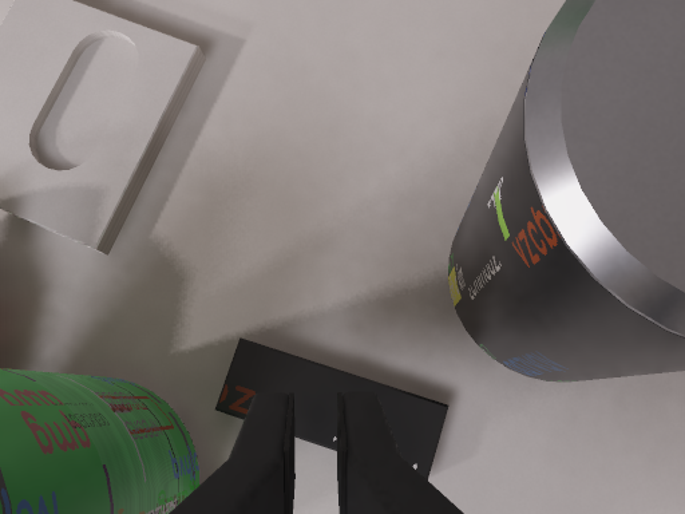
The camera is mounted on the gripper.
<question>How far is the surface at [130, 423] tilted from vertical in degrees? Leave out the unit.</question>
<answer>0</answer>
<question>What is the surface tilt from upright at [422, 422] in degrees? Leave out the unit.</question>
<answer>90</answer>
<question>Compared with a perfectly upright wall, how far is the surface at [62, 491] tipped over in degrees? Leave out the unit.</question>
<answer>0</answer>
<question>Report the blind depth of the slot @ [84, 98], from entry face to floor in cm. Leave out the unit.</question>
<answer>0.5</answer>
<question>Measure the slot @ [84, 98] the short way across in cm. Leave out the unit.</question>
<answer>2.4</answer>
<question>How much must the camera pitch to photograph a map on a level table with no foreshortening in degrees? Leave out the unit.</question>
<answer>13</answer>
